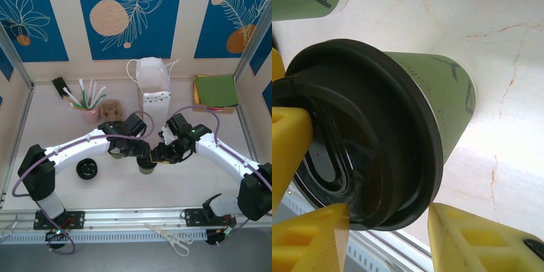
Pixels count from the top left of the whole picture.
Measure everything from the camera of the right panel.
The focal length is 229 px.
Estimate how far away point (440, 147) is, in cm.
8.5
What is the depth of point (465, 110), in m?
0.145
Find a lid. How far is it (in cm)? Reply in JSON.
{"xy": [375, 127], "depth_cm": 7.4}
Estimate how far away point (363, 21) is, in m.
0.203
